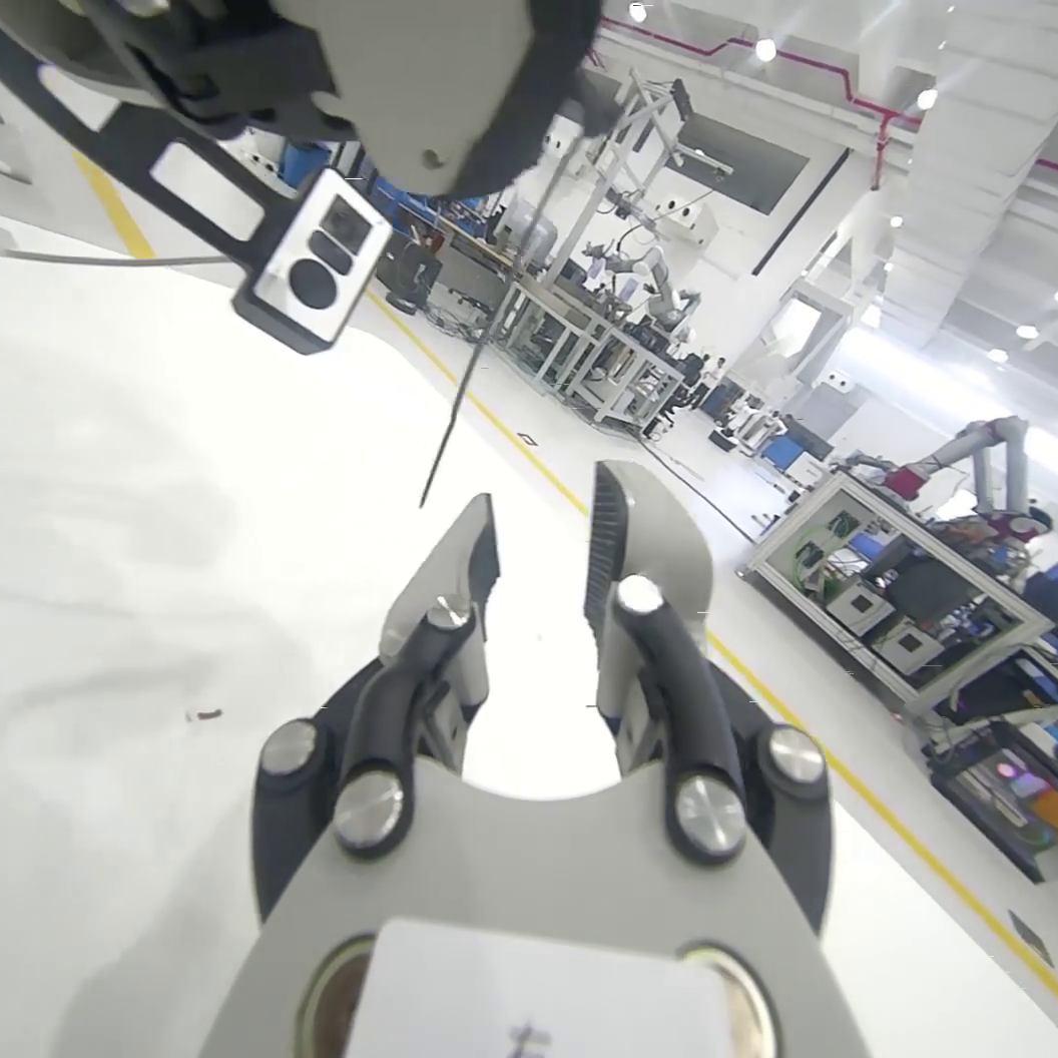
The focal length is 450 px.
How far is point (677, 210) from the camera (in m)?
5.419
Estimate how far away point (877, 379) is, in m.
5.726
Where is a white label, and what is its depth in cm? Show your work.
Location: (445, 990)
Endpoints: (364, 988), (723, 988)
Size in pixels = 723 − 364 = 359 px
Actual size ≈ 3.5 cm
Depth = focal length × actual size / size in pixels = 450 × 3.5 / 359 = 4.4 cm
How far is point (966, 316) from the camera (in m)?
5.533
